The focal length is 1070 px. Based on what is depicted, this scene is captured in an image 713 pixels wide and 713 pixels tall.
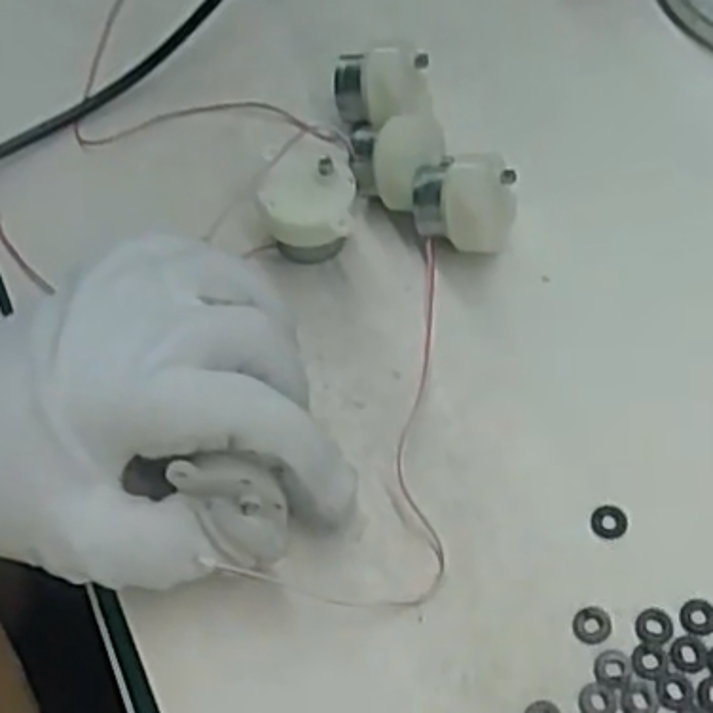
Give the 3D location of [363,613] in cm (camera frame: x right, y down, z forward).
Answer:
(0.2, 7.4, 30.2)

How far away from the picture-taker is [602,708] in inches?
11.25

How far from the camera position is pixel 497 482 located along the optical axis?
32.4cm

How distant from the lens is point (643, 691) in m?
0.287

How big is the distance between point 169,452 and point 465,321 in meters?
0.114

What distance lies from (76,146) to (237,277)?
121 mm

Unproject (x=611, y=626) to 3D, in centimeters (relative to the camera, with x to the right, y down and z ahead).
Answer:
(7.3, 7.7, 29.7)

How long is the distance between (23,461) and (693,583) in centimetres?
18.8

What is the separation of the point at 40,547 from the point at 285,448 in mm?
72

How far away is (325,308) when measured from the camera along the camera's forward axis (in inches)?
14.30

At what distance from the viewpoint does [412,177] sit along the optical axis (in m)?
0.365

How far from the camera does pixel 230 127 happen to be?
1.336ft

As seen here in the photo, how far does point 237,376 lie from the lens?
0.299 m

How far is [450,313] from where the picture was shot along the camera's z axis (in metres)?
0.360

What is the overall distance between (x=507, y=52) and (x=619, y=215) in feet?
0.284

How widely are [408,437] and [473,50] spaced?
17.3 cm

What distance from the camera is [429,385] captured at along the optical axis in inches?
13.50

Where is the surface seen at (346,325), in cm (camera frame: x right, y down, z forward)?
(-0.3, -1.0, 35.8)
